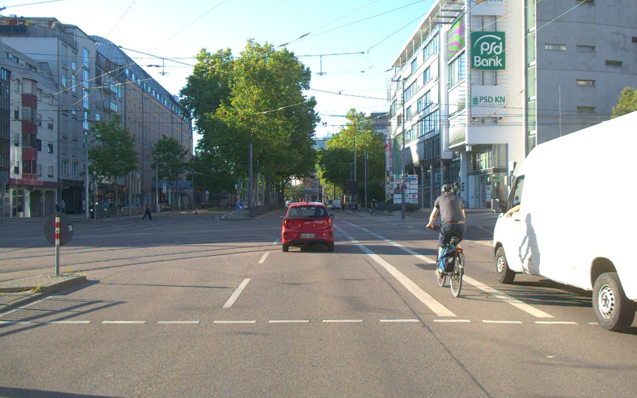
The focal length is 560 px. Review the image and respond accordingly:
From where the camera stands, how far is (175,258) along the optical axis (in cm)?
1505

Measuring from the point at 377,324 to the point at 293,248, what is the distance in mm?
10651

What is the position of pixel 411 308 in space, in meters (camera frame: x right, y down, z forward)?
(1.29, 1.44, 7.80)

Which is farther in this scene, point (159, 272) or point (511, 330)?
point (159, 272)

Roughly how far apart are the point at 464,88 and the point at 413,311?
2075 inches

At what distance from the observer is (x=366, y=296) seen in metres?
8.64

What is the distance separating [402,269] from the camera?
11.9 metres

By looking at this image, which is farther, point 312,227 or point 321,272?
point 312,227

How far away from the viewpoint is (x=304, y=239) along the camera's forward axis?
54.2ft

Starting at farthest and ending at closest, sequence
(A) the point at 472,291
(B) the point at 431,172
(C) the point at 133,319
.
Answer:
(B) the point at 431,172 > (A) the point at 472,291 > (C) the point at 133,319

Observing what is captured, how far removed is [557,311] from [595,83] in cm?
5268

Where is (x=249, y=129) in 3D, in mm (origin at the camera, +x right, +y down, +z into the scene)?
(-6842, -6589, 55959)

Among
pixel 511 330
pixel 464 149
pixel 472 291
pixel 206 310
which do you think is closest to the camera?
pixel 511 330

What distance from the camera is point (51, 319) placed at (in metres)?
7.12

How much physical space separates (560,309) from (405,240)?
12958mm

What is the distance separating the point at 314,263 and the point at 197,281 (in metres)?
3.49

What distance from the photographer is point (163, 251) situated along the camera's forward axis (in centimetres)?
1728

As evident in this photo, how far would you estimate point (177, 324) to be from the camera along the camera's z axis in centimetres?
689

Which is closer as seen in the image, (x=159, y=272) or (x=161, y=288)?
(x=161, y=288)

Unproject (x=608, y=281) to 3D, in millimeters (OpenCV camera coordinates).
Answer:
(3644, 982, 7011)

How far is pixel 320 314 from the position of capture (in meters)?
7.33

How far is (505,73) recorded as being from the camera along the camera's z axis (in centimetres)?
5764

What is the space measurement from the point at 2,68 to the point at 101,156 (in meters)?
13.9
